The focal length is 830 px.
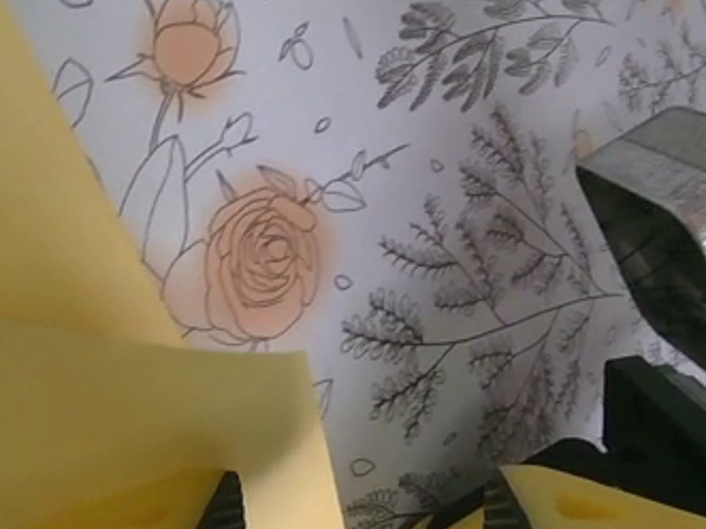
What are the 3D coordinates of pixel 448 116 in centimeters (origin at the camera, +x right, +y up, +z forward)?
(2.1, 3.3, 18.2)

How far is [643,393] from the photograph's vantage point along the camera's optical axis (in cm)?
18.1

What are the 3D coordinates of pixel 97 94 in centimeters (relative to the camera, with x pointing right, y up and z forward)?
(-3.7, 2.5, 11.8)

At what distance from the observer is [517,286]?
0.207 m

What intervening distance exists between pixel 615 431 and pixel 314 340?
0.080 m

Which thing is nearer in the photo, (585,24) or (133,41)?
(133,41)

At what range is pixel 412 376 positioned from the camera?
0.177 meters

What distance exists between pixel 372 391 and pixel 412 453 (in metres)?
0.020

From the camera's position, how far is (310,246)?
152 mm

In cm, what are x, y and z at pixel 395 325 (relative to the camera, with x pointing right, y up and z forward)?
(0.9, -1.2, 17.2)

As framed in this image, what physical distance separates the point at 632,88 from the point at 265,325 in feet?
0.531

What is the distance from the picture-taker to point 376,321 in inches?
6.59

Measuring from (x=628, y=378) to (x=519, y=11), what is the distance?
0.300 feet

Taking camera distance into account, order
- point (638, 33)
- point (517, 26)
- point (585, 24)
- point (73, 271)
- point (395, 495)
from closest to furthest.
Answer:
point (73, 271), point (395, 495), point (517, 26), point (585, 24), point (638, 33)

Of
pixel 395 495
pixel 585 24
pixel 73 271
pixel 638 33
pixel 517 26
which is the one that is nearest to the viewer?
pixel 73 271

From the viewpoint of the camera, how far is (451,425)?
7.42 inches

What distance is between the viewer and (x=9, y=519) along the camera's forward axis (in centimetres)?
10.8

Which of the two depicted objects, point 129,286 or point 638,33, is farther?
point 638,33

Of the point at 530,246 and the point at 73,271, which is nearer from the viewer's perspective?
the point at 73,271

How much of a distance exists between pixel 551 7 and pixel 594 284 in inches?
3.09

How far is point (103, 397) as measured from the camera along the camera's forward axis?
111mm

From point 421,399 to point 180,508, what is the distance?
0.103m

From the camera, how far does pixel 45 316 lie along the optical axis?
114 millimetres
